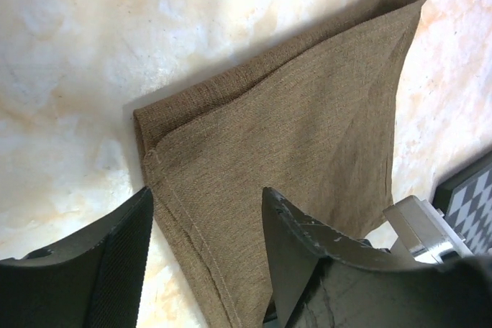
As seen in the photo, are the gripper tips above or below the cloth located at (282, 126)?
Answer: below
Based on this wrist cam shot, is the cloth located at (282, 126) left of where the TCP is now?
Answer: no
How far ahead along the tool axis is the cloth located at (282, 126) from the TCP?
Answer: 66 millimetres
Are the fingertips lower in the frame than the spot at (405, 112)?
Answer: yes
